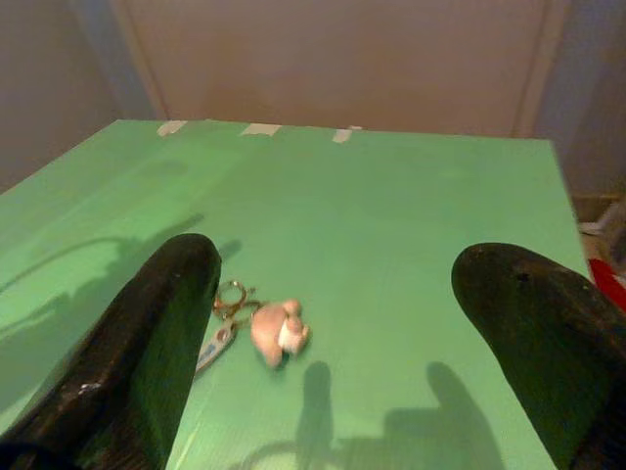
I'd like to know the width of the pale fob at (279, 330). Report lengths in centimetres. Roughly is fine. 3 centimetres
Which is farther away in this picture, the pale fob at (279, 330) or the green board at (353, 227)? The green board
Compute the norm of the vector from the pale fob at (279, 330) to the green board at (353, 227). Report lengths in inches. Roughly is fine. 5 inches
